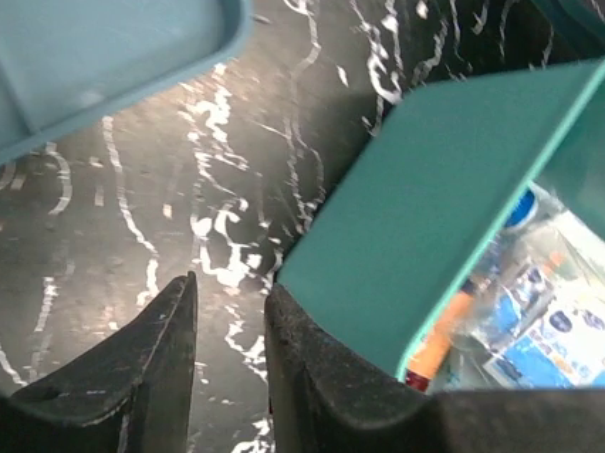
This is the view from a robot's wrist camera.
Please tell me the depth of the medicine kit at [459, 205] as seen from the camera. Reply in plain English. Its depth is about 21.2 centimeters.
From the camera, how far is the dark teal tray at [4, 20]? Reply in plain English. That's 22.4 centimeters.
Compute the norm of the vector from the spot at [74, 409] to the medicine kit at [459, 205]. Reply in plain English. 17.2 centimeters or so.
